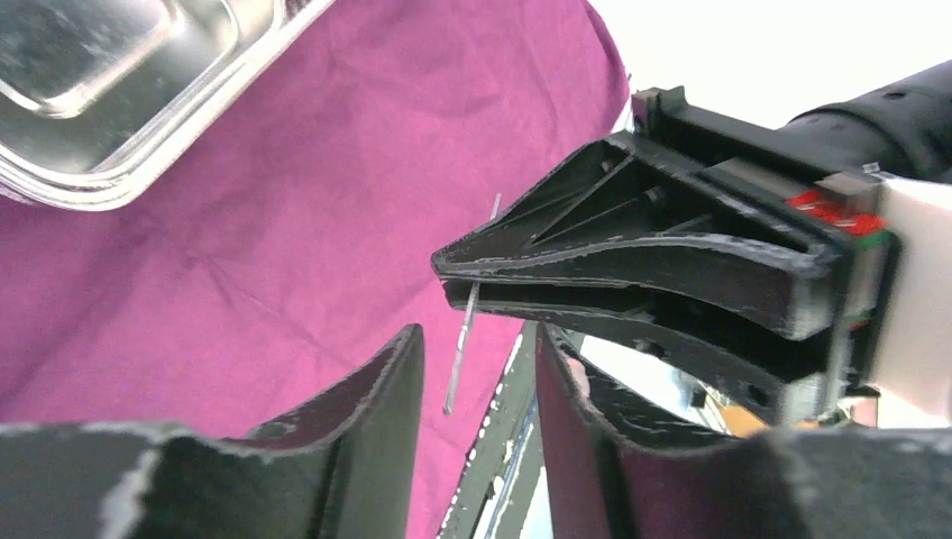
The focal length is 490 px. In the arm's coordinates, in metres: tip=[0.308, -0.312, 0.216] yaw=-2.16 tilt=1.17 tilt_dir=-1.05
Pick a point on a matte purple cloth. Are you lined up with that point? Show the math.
Matte purple cloth: at (200, 302)
Going straight down, the gripper lands at: (237, 323)
Error right in the picture ≈ -0.021 m
Error up in the picture ≈ 0.013 m
Picture right, in the arm's axes = (cos(yaw), sin(yaw)) = (cos(-2.16), sin(-2.16)) = (-0.556, -0.831)
Picture up, in the arm's axes = (-sin(yaw), cos(yaw)) = (0.831, -0.556)
Move = error right × picture right + error up × picture up = -0.021 × (-0.556, -0.831) + 0.013 × (0.831, -0.556) = (0.022, 0.010) m
Target = tip + move = (0.308, -0.312) + (0.022, 0.010) = (0.330, -0.302) m
Distance to move = √(0.022² + 0.010²) = 0.024 m
Lined up (within 0.02 m)? 0.024 ≥ 0.02, so no
